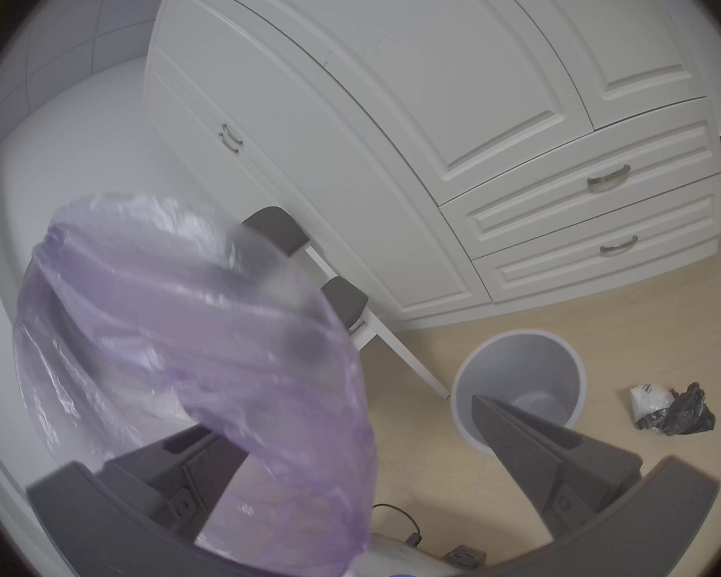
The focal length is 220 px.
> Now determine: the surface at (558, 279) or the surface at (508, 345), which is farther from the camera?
surface at (558, 279)
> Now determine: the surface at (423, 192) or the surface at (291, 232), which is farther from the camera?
surface at (291, 232)
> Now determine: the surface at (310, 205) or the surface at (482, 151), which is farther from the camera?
surface at (310, 205)
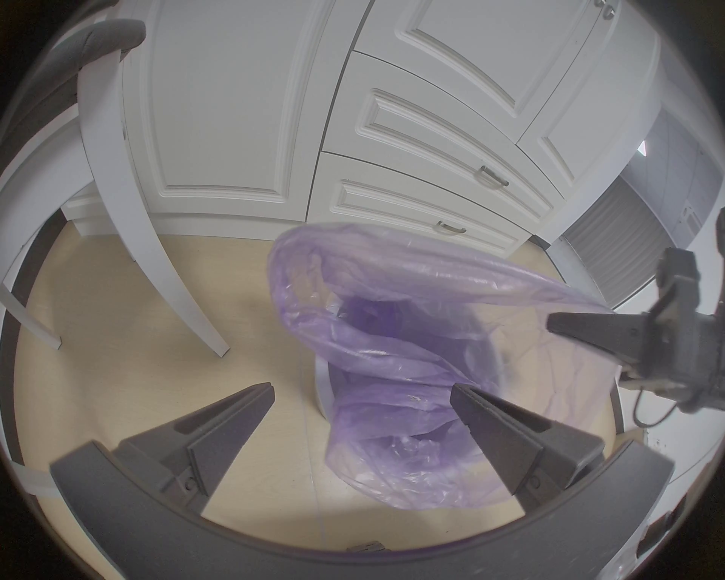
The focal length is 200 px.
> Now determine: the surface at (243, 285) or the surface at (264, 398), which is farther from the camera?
surface at (243, 285)
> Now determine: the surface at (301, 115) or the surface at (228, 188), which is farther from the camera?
surface at (228, 188)
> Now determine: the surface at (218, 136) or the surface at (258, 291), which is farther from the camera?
surface at (258, 291)
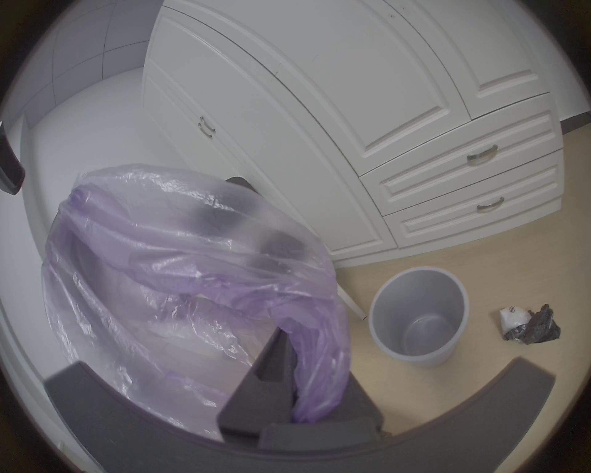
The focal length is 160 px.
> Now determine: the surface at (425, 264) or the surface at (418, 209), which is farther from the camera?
surface at (425, 264)
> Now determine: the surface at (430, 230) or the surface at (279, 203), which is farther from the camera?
surface at (279, 203)
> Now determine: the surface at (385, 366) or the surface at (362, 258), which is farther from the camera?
surface at (362, 258)
